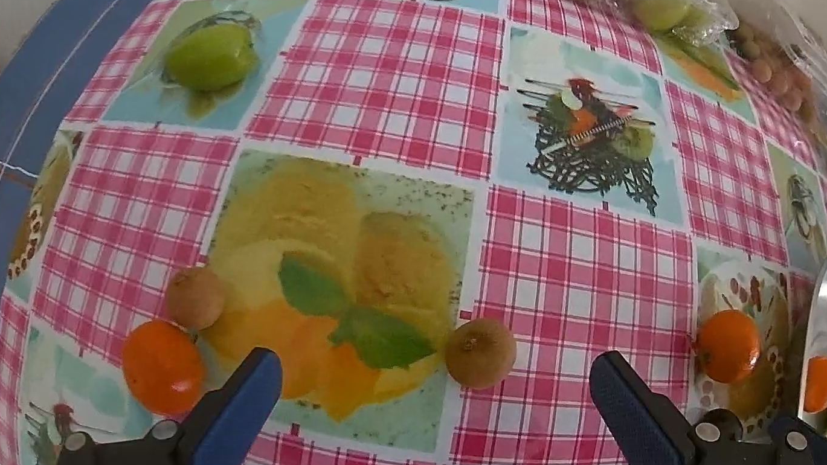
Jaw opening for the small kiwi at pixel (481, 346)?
2.6 cm
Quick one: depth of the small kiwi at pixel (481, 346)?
12.4 cm
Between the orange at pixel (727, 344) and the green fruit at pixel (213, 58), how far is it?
28.9 cm
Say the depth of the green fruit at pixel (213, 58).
14.9 cm
